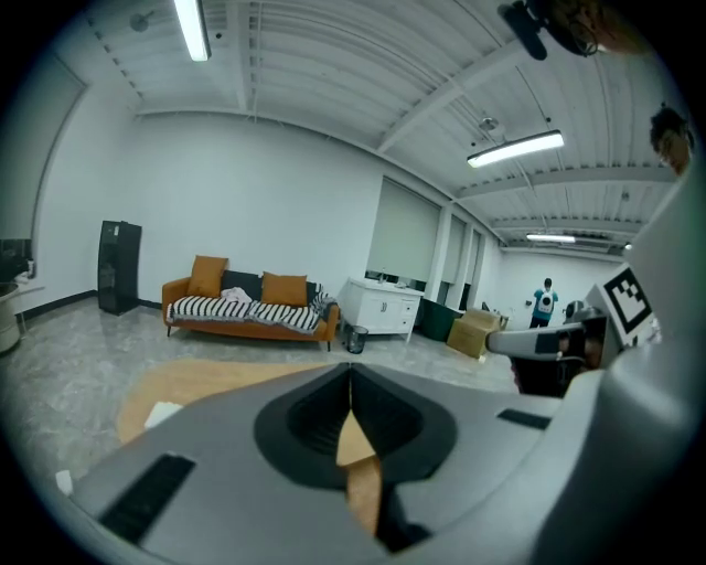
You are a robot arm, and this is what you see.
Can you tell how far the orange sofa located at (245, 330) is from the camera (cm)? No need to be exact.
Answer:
130 cm, roughly.
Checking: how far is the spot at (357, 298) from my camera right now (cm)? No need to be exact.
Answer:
204 cm from the camera.
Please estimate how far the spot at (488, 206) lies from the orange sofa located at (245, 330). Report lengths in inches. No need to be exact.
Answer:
approx 191 in
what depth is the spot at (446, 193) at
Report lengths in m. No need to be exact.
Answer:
Roughly 2.70 m from the viewpoint.
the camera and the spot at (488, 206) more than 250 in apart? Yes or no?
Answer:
No
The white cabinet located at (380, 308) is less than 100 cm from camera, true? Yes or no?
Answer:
No
